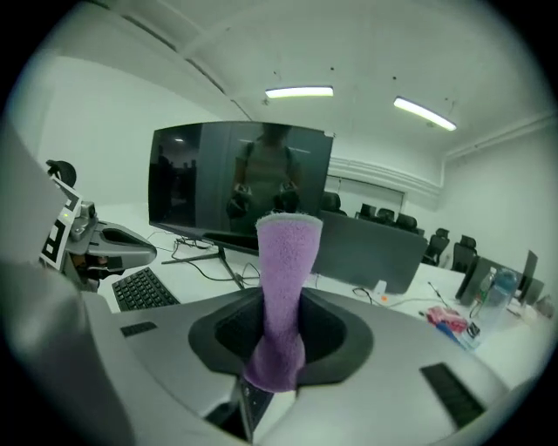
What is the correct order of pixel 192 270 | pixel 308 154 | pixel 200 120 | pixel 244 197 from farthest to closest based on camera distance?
pixel 200 120 → pixel 192 270 → pixel 244 197 → pixel 308 154

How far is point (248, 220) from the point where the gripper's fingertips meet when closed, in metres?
0.269

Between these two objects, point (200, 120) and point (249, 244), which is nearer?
point (249, 244)

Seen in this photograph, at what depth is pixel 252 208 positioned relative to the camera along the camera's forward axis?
0.345m

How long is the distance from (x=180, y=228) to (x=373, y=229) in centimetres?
65.5

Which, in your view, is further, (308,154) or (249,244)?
(249,244)

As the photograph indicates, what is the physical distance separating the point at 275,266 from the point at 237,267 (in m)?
0.409

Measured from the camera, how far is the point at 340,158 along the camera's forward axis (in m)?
2.739

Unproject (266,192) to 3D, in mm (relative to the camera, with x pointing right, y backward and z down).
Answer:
(-41, -332, -77)

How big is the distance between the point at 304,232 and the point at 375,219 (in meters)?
2.900

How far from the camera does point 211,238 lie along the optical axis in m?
0.376

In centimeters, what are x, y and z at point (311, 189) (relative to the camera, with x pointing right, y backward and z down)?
(7.4, -32.1, -8.4)

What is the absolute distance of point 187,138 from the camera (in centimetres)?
30.8

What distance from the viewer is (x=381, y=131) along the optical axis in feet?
7.215

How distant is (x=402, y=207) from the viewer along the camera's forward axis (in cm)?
263.5

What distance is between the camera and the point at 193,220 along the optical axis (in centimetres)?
36.9

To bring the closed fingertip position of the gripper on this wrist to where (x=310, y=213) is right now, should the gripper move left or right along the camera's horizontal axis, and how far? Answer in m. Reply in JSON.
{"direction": "right", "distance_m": 0.081}

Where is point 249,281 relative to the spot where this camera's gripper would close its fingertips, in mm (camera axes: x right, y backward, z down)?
(-96, -285, 134)

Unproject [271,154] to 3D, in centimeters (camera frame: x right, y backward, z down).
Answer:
(-2.6, -30.8, -17.2)

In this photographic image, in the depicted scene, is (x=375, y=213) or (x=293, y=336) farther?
(x=375, y=213)

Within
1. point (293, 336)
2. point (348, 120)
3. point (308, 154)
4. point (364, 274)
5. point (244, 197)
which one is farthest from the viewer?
point (348, 120)

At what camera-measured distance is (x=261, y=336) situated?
0.307 feet

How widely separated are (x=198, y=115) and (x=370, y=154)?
3.757 metres

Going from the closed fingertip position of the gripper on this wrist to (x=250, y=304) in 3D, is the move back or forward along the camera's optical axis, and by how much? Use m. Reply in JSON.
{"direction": "back", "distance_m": 0.027}

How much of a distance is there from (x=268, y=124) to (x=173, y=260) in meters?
0.526

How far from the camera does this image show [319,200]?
1.068ft

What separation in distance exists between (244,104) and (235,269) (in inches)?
164.64
